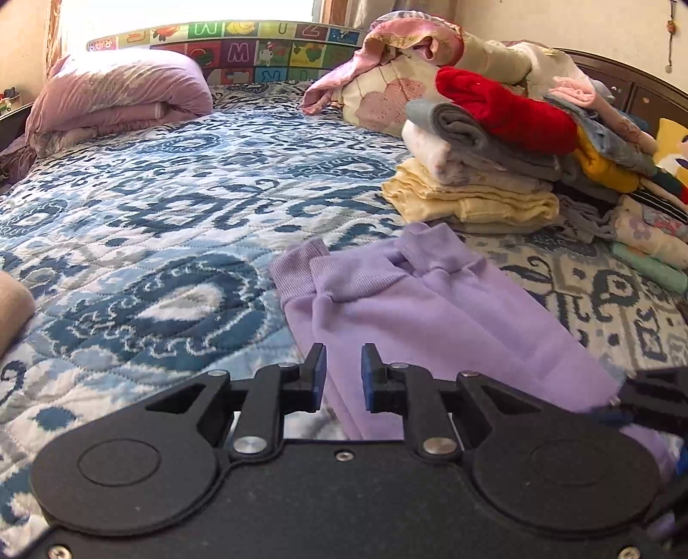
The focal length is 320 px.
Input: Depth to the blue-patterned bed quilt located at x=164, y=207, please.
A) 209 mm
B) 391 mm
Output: B
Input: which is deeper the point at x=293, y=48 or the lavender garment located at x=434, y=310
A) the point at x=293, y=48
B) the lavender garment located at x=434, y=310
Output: A
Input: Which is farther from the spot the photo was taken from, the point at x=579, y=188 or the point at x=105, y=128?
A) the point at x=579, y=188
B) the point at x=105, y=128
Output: B
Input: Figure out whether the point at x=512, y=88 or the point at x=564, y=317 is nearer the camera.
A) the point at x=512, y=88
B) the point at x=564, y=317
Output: B
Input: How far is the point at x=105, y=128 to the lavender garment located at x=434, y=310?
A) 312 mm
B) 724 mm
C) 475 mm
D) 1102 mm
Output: D
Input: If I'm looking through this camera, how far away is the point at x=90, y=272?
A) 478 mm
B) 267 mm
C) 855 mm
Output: B
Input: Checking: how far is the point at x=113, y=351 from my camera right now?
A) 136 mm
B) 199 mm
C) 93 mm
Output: B
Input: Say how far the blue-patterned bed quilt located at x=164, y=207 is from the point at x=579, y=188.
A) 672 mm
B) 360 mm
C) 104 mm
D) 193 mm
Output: A
